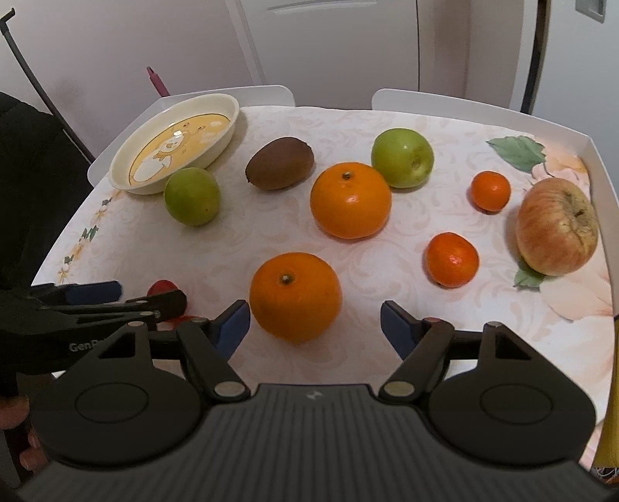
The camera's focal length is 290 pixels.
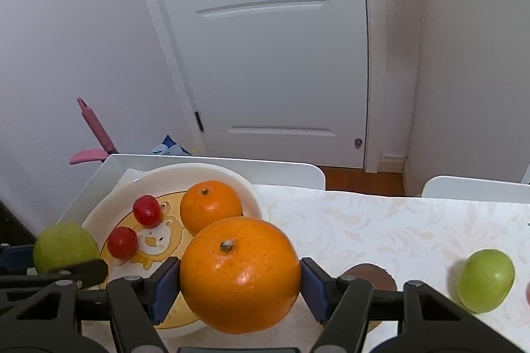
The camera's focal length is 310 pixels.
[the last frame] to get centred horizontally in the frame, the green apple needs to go right.
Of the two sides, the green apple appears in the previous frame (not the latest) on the right.
